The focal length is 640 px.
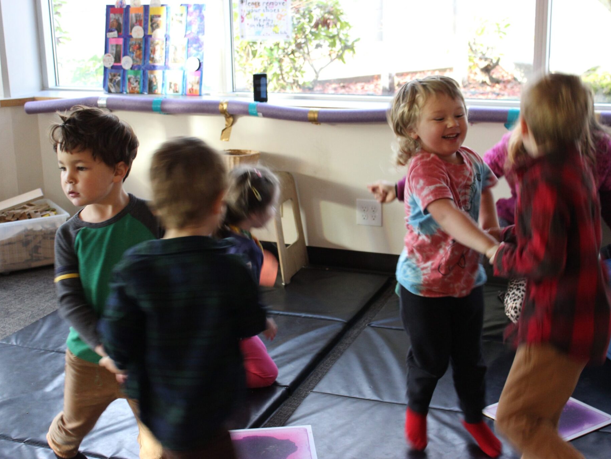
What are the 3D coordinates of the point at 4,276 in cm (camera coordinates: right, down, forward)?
(-153, 24, 327)

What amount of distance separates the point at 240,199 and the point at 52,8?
9.97ft

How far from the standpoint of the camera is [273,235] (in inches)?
127

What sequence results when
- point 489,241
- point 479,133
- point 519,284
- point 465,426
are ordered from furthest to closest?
point 479,133
point 519,284
point 465,426
point 489,241

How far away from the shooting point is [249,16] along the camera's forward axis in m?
3.37

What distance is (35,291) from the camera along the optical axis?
3.04 metres

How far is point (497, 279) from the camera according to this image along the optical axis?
292 centimetres

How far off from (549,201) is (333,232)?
2118 mm

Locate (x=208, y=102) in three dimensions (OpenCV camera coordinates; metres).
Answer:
(-0.49, -0.64, 3.23)

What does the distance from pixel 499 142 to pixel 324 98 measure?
43.0 inches

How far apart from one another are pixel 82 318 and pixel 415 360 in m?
0.81

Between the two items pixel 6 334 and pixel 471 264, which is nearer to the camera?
pixel 471 264

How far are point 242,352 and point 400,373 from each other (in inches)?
45.2

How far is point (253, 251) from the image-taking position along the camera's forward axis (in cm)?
162

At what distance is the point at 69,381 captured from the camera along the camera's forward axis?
1.47 meters

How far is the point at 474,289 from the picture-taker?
62.7 inches

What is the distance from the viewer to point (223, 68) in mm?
3484

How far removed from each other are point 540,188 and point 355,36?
7.33 ft

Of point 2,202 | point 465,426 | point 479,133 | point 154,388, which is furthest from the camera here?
point 2,202

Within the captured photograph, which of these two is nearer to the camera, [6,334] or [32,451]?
[32,451]

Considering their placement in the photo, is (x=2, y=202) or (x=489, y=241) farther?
(x=2, y=202)

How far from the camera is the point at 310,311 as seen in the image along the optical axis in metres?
2.70

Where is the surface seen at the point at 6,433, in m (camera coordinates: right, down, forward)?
(-0.87, 0.59, 1.87)
